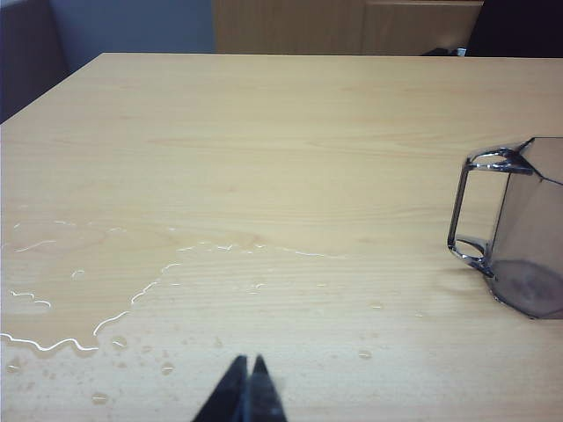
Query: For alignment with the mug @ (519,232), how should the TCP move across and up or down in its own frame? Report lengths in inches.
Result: 5.9 inches to the right; 2.1 inches down
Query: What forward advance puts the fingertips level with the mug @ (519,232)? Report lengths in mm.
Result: 149 millimeters
